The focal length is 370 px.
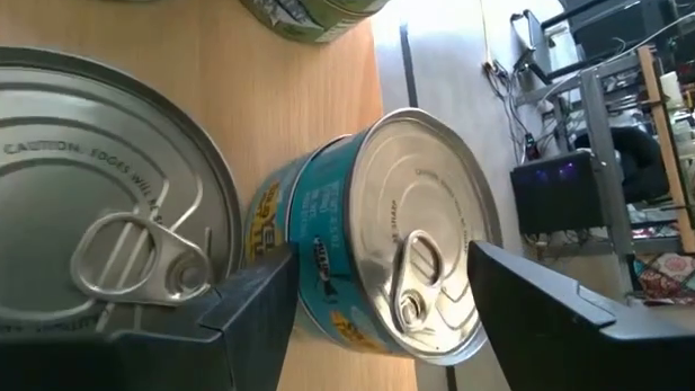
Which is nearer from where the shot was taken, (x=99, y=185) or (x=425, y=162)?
(x=99, y=185)

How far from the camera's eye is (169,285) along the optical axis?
9.6 centimetres

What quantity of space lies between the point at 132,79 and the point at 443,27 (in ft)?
8.035

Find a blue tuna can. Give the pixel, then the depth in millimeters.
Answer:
[381,231], 106 millimeters

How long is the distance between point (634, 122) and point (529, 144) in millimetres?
686

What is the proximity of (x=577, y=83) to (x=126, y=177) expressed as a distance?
310.6cm

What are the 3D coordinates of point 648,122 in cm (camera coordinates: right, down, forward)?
(207.1, -50.5, 245.3)

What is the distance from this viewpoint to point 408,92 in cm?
184.7

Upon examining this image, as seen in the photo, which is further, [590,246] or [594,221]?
[590,246]

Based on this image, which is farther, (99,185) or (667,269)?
(667,269)

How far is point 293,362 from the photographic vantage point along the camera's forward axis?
5.89 inches

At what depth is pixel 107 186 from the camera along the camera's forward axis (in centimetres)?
9.1

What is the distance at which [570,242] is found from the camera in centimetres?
244.3

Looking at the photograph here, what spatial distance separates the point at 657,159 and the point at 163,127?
3.277m

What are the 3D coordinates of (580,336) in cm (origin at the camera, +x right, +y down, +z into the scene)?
(3.9, 2.4, 6.0)

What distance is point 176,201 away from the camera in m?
0.101

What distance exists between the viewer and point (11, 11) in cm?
10.8

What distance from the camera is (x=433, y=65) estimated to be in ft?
6.755
